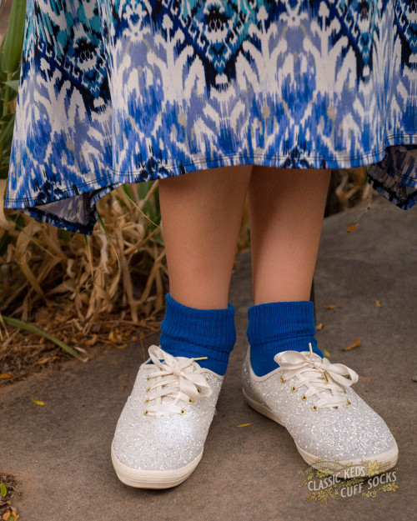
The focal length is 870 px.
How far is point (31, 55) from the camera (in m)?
0.902
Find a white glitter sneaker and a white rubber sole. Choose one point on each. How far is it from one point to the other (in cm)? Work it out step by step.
White glitter sneaker: at (323, 413), depth ≈ 88.1 cm
White rubber sole: at (339, 465), depth ≈ 85.0 cm
Gap across the image ≈ 4.6 cm
Depth gap = 88.1 - 85.0 = 3.1 cm
Straight-line distance = √(gap across the image² + depth gap²) = √(4.6² + 3.1²) = 5.5 cm
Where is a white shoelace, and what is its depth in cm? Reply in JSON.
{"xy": [318, 377], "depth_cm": 91.1}
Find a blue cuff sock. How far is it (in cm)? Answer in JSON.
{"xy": [198, 333], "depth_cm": 92.4}
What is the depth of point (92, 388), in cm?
107.6
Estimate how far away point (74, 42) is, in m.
0.906
